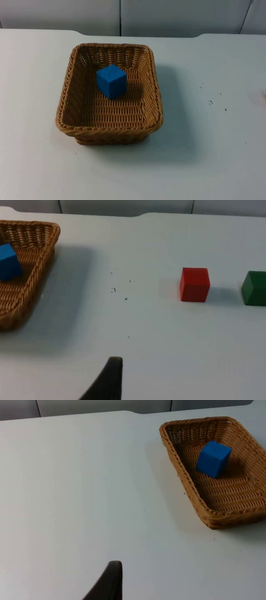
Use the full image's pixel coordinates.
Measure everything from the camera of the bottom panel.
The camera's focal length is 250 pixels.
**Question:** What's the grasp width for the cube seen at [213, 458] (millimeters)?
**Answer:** 65

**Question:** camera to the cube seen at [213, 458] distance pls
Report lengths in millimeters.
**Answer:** 536

